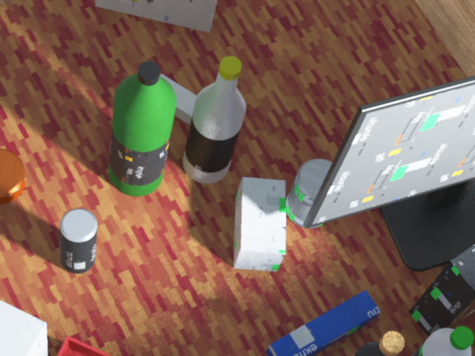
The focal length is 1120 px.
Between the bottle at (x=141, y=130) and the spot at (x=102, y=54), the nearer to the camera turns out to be the bottle at (x=141, y=130).
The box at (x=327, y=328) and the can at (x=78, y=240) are 0.40 m apart.
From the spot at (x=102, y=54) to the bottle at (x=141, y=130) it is 0.34 m.
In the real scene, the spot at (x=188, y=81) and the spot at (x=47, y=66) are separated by 0.23 m, point to point.
